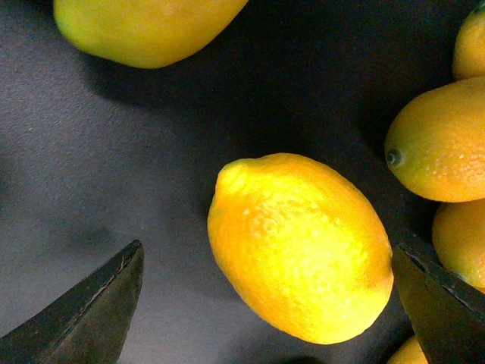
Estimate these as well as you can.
Does a 5 centimetres opening suffice to grasp the small oval lemon @ [298, 243] across its width?
no

For my depth test, please say which of the longer yellow-orange fruit @ [443, 140] and the small oval lemon @ [298, 243] is the farther object.
the longer yellow-orange fruit

